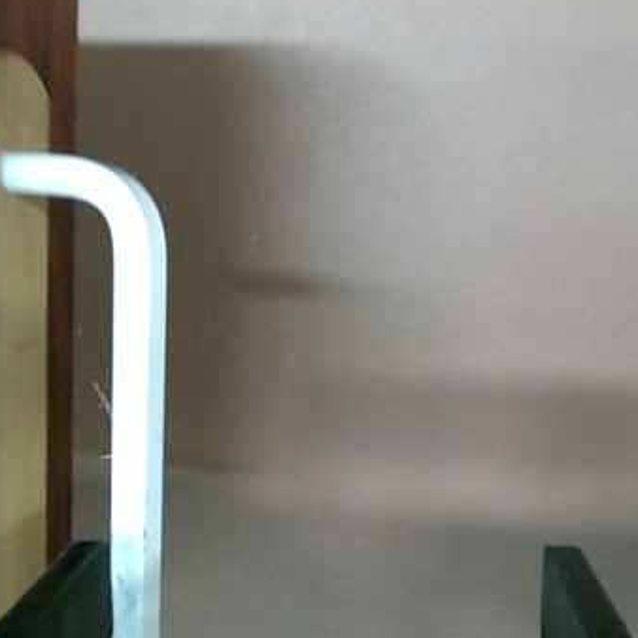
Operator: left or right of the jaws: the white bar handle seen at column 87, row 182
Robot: left
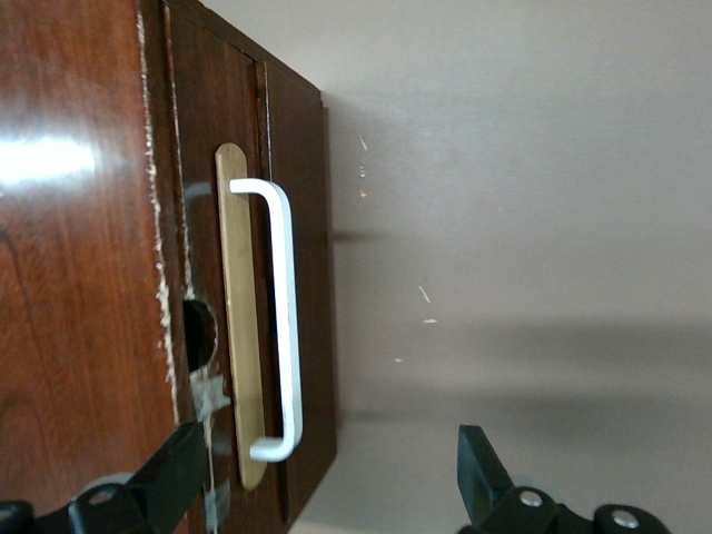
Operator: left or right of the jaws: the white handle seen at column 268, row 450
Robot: left
